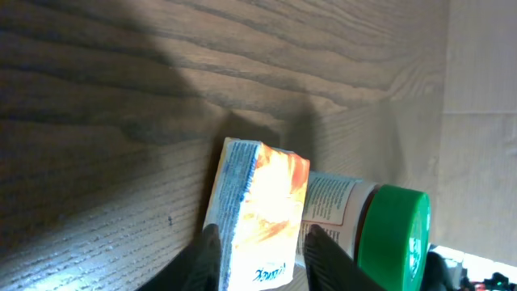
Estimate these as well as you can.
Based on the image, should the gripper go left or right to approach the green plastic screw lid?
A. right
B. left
A.

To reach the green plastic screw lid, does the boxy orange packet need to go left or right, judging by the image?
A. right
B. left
A.

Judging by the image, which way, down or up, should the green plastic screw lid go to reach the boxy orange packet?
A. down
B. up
B.

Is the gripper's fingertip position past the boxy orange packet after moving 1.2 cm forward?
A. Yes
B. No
B.

